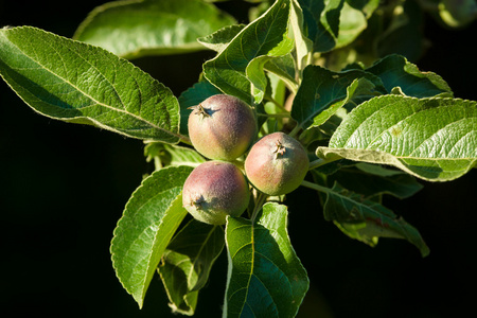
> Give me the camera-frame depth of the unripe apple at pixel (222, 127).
The unripe apple at pixel (222, 127) has a depth from the camera of 323 millimeters.
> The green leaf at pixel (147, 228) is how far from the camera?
Relative to the camera, the green leaf at pixel (147, 228) sits at a depth of 360 millimeters.
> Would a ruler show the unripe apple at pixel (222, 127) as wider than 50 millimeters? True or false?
false
